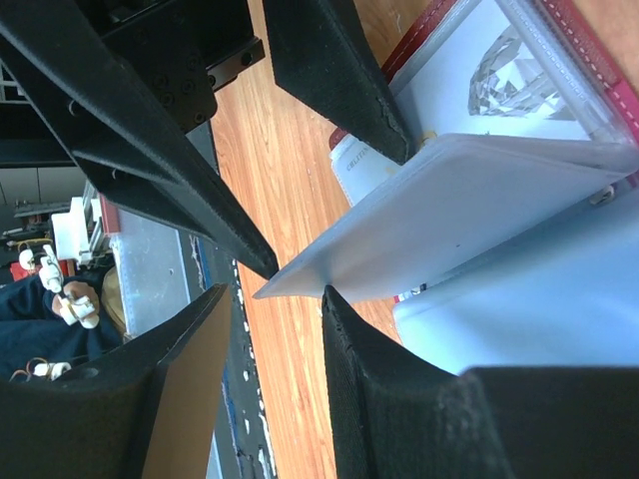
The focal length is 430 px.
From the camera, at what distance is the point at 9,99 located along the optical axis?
4223mm

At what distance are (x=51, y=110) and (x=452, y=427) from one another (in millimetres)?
140

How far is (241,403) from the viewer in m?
0.346

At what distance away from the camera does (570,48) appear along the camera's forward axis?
11.2cm

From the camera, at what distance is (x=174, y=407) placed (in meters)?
0.078

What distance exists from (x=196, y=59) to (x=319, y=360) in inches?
6.49

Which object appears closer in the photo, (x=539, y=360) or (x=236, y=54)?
(x=539, y=360)

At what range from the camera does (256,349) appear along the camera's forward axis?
12.19 inches

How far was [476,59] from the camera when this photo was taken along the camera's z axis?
12.7 centimetres

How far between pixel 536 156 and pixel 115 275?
41.39 inches

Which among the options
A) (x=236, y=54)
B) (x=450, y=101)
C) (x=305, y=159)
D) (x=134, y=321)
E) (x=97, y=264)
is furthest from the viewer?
(x=97, y=264)

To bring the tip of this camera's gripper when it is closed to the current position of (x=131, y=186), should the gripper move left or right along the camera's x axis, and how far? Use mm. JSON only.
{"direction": "left", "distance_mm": 54}

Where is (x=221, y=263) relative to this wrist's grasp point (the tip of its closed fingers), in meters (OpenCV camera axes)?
(-0.064, 0.001, 0.199)

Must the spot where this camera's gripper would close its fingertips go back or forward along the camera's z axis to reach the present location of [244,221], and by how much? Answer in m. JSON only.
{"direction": "back", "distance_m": 0.027}

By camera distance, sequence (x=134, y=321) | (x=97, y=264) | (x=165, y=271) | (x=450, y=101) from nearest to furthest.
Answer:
(x=450, y=101) < (x=165, y=271) < (x=134, y=321) < (x=97, y=264)

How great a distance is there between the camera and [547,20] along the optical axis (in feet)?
0.378

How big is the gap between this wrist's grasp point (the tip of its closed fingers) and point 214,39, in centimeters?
10.7

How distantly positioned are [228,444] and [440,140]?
14.51 inches

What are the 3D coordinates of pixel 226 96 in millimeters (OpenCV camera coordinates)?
(-67, -103, 305)

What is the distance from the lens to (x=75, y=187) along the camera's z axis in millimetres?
3892

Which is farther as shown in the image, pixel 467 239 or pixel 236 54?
pixel 236 54

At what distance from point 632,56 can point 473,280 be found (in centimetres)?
7.1

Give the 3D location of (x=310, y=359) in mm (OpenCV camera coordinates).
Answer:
(-6, 69, 249)

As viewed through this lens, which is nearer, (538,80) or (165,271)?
(538,80)

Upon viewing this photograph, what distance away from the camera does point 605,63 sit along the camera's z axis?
0.111 meters

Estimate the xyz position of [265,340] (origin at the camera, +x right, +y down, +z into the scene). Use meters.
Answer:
(-0.038, 0.070, 0.297)
